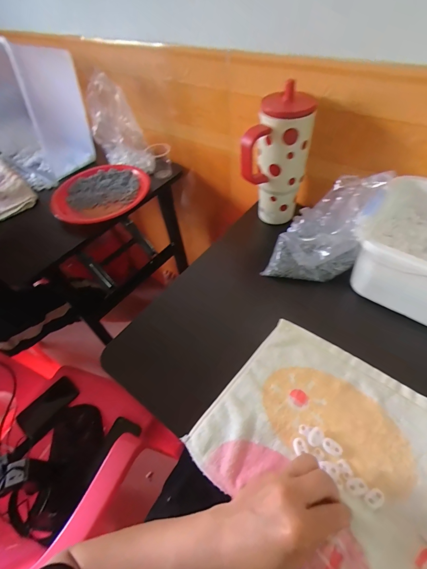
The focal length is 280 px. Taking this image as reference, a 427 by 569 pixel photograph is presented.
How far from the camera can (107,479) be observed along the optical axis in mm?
555

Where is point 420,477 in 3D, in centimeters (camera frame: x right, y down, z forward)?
(22.3, 20.7, 30.3)

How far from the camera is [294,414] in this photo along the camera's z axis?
0.352 metres

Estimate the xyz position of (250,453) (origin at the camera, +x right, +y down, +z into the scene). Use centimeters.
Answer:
(4.3, 19.8, 33.1)

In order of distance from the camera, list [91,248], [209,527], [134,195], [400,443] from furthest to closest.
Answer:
[91,248] → [134,195] → [400,443] → [209,527]

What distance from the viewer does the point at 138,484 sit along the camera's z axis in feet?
3.192

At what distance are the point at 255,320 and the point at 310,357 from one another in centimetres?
28.3

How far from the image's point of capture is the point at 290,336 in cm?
41.8

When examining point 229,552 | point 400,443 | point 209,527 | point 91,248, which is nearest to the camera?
point 229,552

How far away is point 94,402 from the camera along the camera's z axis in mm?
839

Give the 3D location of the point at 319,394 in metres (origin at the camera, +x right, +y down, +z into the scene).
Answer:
(0.136, 0.142, 0.364)

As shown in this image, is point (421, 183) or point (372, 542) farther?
point (421, 183)

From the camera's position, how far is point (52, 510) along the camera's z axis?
67.2 centimetres

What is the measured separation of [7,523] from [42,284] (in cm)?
62.4

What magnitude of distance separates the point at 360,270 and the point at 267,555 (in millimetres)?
360

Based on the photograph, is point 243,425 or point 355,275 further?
point 355,275

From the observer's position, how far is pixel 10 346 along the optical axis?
80.2 cm

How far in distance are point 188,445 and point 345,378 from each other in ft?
0.717

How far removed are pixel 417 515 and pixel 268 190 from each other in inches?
19.29

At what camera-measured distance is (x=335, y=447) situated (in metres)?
0.323

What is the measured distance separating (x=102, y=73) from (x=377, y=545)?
0.971m

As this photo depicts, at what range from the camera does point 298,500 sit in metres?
0.256

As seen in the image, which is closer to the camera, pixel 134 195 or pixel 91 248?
pixel 134 195
